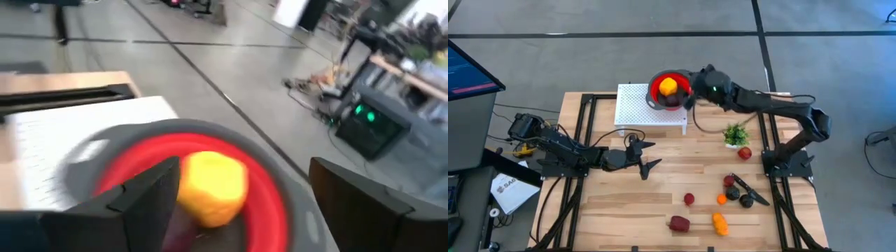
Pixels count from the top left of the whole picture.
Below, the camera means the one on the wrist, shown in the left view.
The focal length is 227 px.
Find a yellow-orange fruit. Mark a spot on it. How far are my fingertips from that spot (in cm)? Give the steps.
Where the fingertips would meet: at (247, 166), depth ≈ 10.9 cm
Yellow-orange fruit: at (212, 180), depth ≈ 21.8 cm
Forward = object depth - fingertip depth = 21.8 - 10.9 = 10.9 cm
Right of the fingertips ≈ -2.3 cm
Down from the fingertips ≈ 3.2 cm
Straight-line distance = sqrt(forward^2 + right^2 + down^2) = sqrt(10.9^2 + (-2.3)^2 + 3.2^2) = 11.6 cm
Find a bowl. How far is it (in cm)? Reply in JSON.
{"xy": [272, 189], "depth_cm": 24.9}
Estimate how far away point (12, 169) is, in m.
0.38
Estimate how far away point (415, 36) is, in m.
2.15
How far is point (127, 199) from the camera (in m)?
0.06
